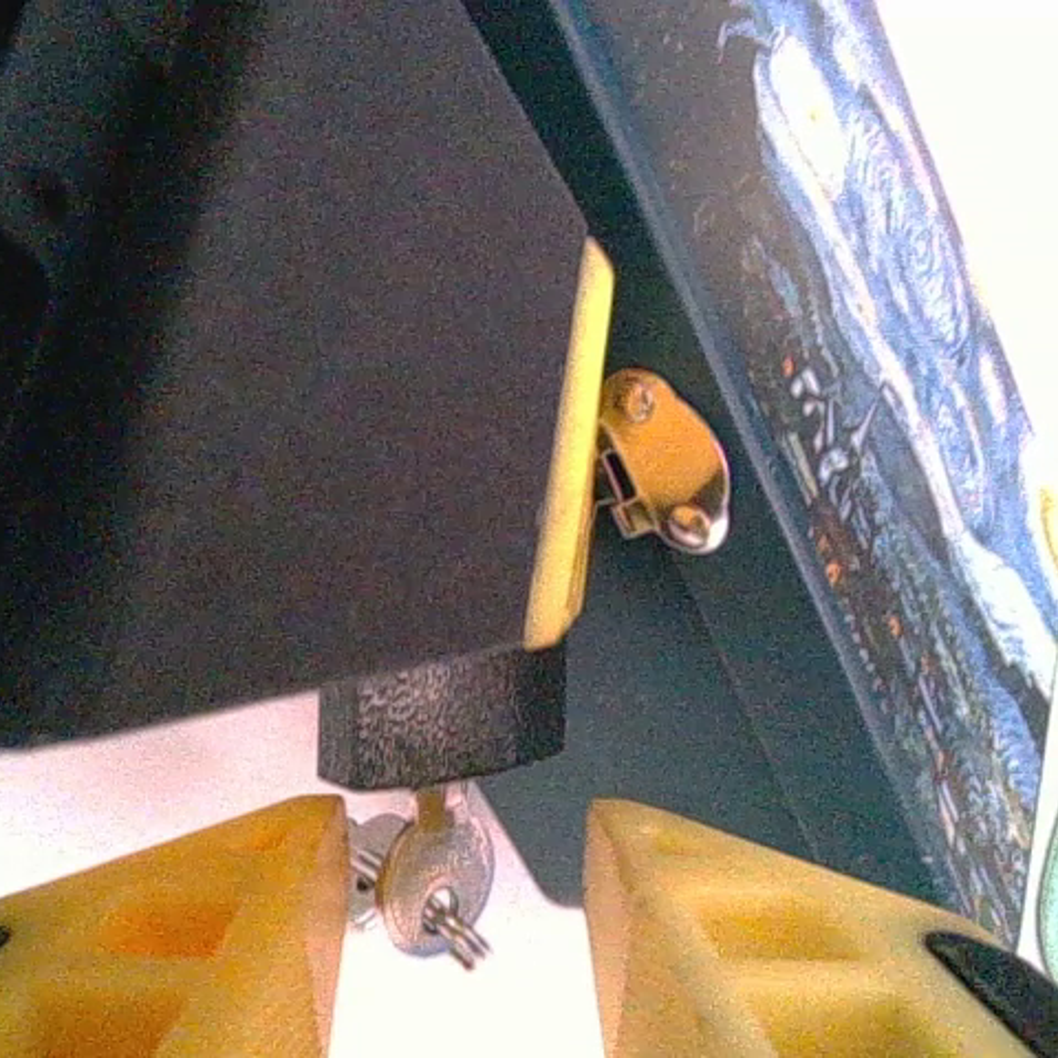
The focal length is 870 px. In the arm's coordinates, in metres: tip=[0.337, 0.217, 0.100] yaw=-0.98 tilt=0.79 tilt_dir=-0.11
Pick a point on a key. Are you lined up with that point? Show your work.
Key: pixel (437, 867)
Where the gripper would land if it went straight down: (439, 826)
Gap right in the picture ≈ 0.000 m
Gap up in the picture ≈ -0.005 m
Picture right, in the arm's axes = (cos(yaw), sin(yaw)) = (cos(-0.98), sin(-0.98)) = (0.557, -0.830)
Picture up, in the arm's axes = (-sin(yaw), cos(yaw)) = (0.830, 0.557)
Move = gap right × picture right + gap up × picture up = 0.000 × (0.557, -0.830) + (-0.005) × (0.830, 0.557) = (-0.004, -0.003) m
Goal = tip + move = (0.337, 0.217) + (-0.004, -0.003) = (0.333, 0.214) m
Distance to move = √((-0.004)² + (-0.003)²) = 0.005 m
Lined up (within 0.02 m)? 0.005 < 0.02, so yes
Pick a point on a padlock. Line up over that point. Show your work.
Padlock: pixel (444, 715)
Where the gripper would land if it went straight down: (439, 826)
Gap right in the picture ≈ -0.003 m
Gap up in the picture ≈ 0.014 m
Picture right, in the arm's axes = (cos(yaw), sin(yaw)) = (cos(-0.98), sin(-0.98)) = (0.557, -0.830)
Picture up, in the arm's axes = (-sin(yaw), cos(yaw)) = (0.830, 0.557)
Move = gap right × picture right + gap up × picture up = -0.003 × (0.557, -0.830) + 0.014 × (0.830, 0.557) = (0.010, 0.010) m
Goal = tip + move = (0.337, 0.217) + (0.010, 0.010) = (0.347, 0.227) m
Distance to move = √(0.010² + 0.010²) = 0.014 m
Lined up already (within 0.02 m)? 0.014 < 0.02, so yes
